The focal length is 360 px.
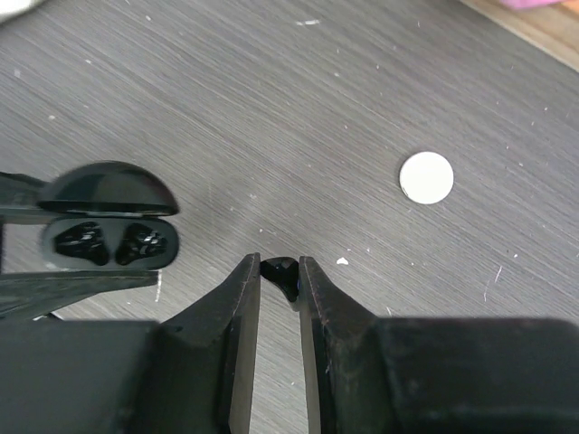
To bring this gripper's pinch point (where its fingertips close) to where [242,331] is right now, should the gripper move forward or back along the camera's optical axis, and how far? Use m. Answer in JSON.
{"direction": "back", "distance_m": 0.064}

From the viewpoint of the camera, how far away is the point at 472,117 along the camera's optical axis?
0.352 meters

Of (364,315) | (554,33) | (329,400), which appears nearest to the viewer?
(329,400)

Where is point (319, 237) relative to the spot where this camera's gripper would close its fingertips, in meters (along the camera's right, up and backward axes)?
(0.036, 0.002, -0.191)

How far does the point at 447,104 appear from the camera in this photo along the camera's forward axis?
1.157ft

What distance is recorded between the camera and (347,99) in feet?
1.150

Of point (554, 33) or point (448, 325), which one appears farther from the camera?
point (554, 33)

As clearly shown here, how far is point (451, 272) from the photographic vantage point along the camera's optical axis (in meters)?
0.341

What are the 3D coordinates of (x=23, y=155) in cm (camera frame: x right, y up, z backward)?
(-25.1, 6.3, -33.9)

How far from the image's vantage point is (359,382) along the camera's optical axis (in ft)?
0.151

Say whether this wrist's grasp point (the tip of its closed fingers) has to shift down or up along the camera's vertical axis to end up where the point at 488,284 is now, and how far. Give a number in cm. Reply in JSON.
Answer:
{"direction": "down", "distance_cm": 4.3}

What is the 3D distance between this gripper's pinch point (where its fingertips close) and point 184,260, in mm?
209

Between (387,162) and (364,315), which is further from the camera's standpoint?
(387,162)

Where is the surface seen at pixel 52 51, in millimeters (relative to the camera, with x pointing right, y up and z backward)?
(-229, 168, -346)

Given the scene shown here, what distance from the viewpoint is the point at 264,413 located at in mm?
328

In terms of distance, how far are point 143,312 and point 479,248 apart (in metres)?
0.327

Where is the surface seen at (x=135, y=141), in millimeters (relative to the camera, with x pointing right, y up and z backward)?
(-145, 77, -342)

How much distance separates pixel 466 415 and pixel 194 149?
34.1cm

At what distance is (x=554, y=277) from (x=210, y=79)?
0.389 metres

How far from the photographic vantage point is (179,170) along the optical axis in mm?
341

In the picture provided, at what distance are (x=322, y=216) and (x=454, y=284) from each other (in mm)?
143

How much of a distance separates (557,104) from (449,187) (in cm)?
15.2

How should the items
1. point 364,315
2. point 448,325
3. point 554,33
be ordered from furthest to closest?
point 554,33 → point 364,315 → point 448,325

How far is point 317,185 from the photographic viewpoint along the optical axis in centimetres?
34.4

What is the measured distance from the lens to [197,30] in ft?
1.154

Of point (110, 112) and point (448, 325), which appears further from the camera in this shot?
point (110, 112)

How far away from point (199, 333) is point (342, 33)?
0.362 meters
